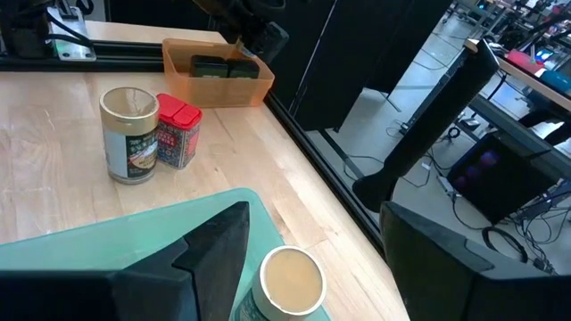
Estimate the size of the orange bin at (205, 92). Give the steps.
Real size ≈ 18.7 cm
Opposite edges: (165, 70), (272, 81)
Size in pixels = sqrt((272 - 165)^2 + (81 - 70)^2) = 108 px
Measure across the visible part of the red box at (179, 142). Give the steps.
Real size ≈ 9.5 cm
Opposite edges: (179, 100), (179, 168)
Size in pixels = 168 - 100 = 68 px
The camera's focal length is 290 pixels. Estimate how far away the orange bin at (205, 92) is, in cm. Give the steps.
Depth = focal length * real size / size in pixels = 290 * 18.7 / 108 = 50.2 cm
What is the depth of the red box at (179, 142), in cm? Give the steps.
Depth = focal length * real size / size in pixels = 290 * 9.5 / 68 = 40.5 cm
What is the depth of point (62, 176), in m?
0.345
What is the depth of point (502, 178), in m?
1.927
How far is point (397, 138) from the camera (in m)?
2.412
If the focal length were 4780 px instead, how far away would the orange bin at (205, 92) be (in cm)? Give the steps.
Depth = focal length * real size / size in pixels = 4780 * 18.7 / 108 = 827.6 cm
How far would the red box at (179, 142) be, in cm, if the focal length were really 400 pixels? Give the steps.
Depth = focal length * real size / size in pixels = 400 * 9.5 / 68 = 55.9 cm
